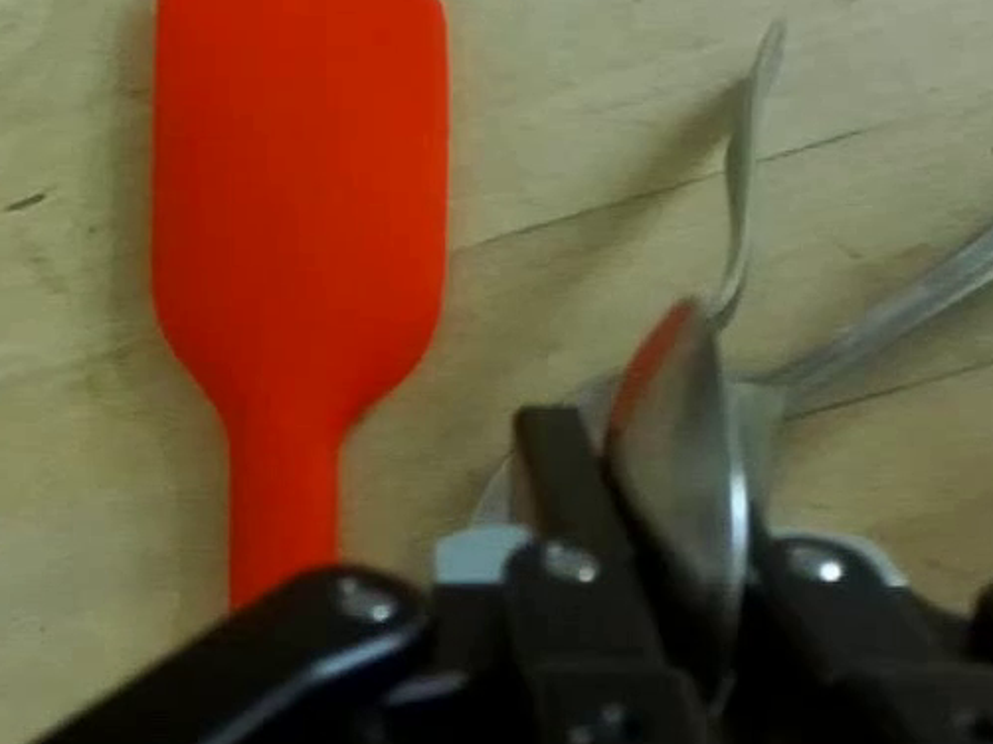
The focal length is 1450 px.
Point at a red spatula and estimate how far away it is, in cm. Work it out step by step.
Location: (303, 42)
Edge pixels: (153, 277), (442, 277)
Apparent size = 442 - 153 = 289 px
True size ~ 5.4 cm
Depth = focal length * true size / apparent size = 1450 * 5.4 / 289 = 27.1 cm
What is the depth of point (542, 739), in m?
0.096
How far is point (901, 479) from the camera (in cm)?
26.4
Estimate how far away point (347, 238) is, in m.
0.268
